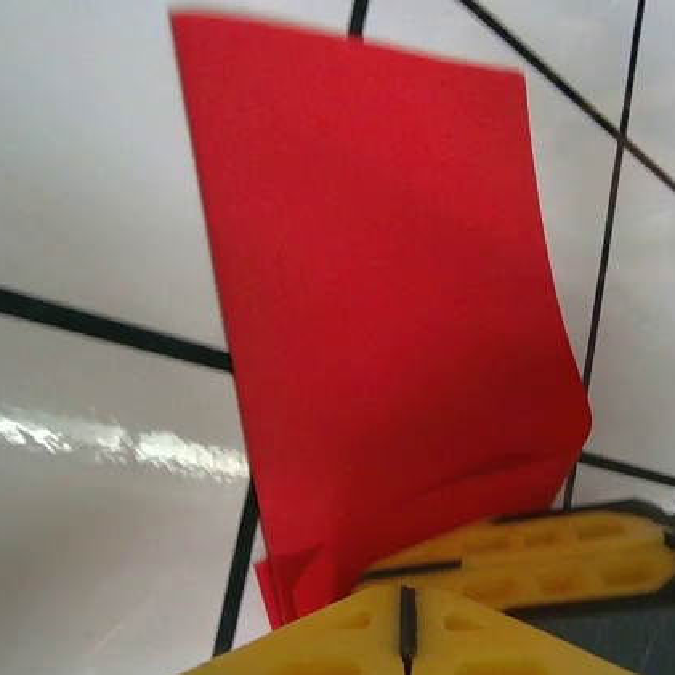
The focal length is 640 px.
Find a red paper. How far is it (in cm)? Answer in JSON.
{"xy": [414, 404], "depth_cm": 14.4}
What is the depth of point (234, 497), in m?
0.117
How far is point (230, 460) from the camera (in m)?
0.116
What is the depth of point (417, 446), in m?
0.145
